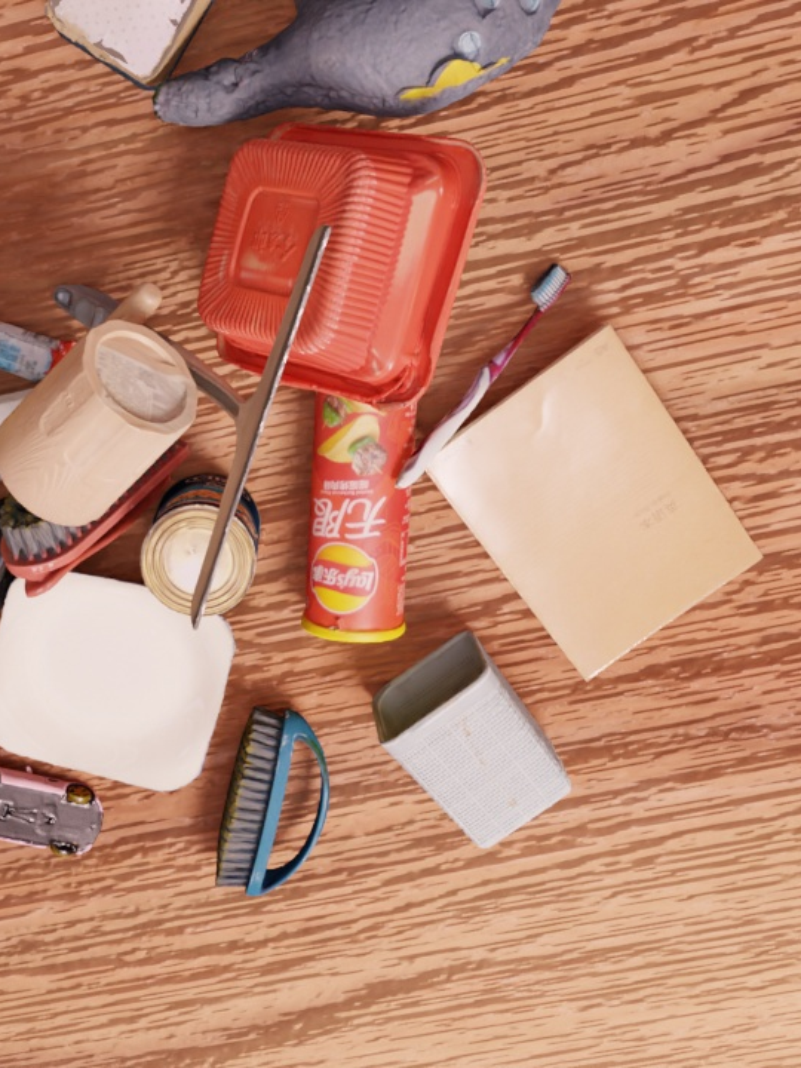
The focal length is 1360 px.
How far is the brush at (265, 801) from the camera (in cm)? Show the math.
Opposite edges: (290, 709), (250, 896)
Actual size across the view ≈ 13.8 cm
Apparent size = √((290 − 250)² + (896 − 709)²) = 191 px
Depth = focal length × actual size / apparent size = 1360 × 13.8 / 191 = 98.3 cm
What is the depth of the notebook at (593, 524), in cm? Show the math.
Opposite edges: (513, 391), (674, 619)
Actual size across the view ≈ 18.8 cm
Apparent size = √((674 − 513)² + (619 − 391)²) = 279 px
Depth = focal length × actual size / apparent size = 1360 × 18.8 / 279 = 91.6 cm
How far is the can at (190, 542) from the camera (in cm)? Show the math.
Opposite edges: (206, 473), (206, 616)
Actual size across the view ≈ 9.5 cm
Apparent size = 616 − 473 = 143 px
Depth = focal length × actual size / apparent size = 1360 × 9.5 / 143 = 90.3 cm
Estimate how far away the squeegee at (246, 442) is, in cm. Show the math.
Opposite edges: (327, 225), (192, 620)
Actual size across the view ≈ 26.1 cm
Apparent size = √((327 − 192)² + (620 − 225)²) = 417 px
Depth = focal length × actual size / apparent size = 1360 × 26.1 / 417 = 85.1 cm
